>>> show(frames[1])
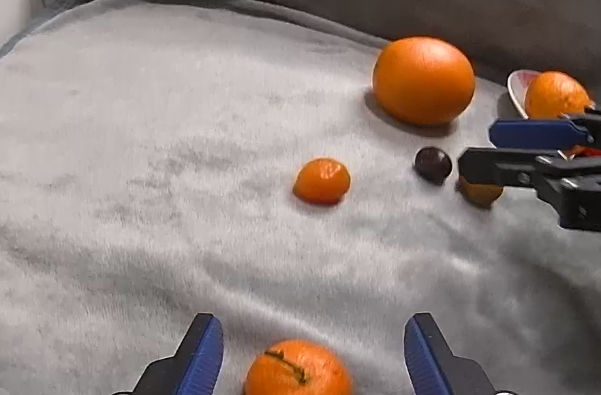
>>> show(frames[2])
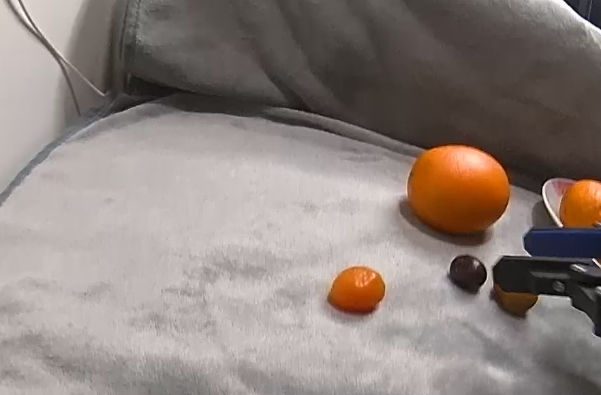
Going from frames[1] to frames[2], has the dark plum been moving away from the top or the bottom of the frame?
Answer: the top
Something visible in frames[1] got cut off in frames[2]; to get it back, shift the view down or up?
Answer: down
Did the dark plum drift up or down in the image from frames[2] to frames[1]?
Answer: up
